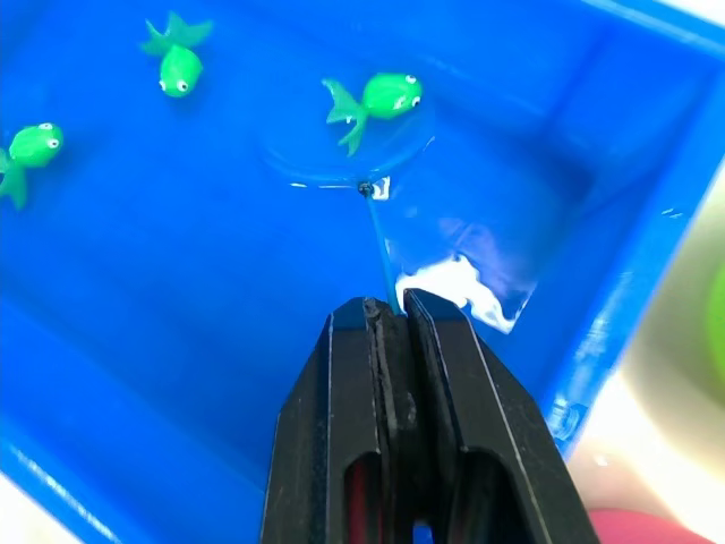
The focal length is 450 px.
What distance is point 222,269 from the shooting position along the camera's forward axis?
0.582 feet

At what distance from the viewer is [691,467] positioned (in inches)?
6.34

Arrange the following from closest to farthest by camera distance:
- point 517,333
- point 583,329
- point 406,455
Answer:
point 406,455
point 583,329
point 517,333

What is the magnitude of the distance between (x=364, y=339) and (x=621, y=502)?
0.498ft

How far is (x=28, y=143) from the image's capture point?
0.622 ft

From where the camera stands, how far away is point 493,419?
0.191 feet

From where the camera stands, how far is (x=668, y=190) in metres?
0.110

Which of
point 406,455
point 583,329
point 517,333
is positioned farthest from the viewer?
point 517,333

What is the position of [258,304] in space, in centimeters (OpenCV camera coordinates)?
(-4.0, 1.4, 17.2)

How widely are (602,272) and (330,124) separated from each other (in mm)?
117

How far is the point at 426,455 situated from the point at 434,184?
0.410 ft

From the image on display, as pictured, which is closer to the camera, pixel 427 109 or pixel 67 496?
pixel 67 496

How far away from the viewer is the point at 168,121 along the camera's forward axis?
19.4 centimetres

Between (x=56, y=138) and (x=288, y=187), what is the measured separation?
107mm

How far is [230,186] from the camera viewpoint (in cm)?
18.4

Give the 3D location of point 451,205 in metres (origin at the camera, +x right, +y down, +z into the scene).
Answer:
(0.034, -0.024, 0.169)

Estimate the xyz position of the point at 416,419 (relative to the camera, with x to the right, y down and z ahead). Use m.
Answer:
(0.008, 0.022, 0.063)

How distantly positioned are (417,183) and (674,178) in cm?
8.4

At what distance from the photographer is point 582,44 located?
134mm

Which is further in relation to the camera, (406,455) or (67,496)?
(67,496)

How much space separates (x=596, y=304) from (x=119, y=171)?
190 mm

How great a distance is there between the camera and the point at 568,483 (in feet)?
0.180
